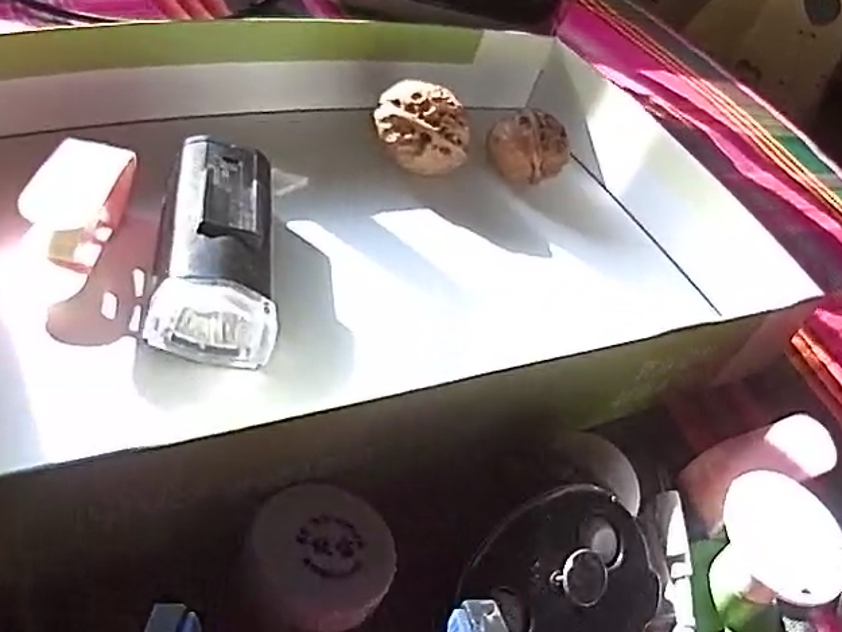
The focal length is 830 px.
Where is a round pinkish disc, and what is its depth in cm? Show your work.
Position in the image: (319, 557)
Opposite edges: (248, 527), (386, 596)
Apparent size = √((386 − 248)² + (596 − 527)²) = 154 px
Physical size ≈ 2.7 cm
Distance from the camera = focal length × physical size / apparent size = 830 × 2.7 / 154 = 14.6 cm
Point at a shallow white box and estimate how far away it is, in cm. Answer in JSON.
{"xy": [310, 69], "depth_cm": 25.4}
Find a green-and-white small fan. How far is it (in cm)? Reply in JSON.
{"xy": [775, 550], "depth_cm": 15.4}
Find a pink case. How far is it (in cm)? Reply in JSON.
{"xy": [77, 183], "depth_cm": 18.0}
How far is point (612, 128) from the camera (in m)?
0.28
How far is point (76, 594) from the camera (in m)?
0.15
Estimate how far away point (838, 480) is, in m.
0.22
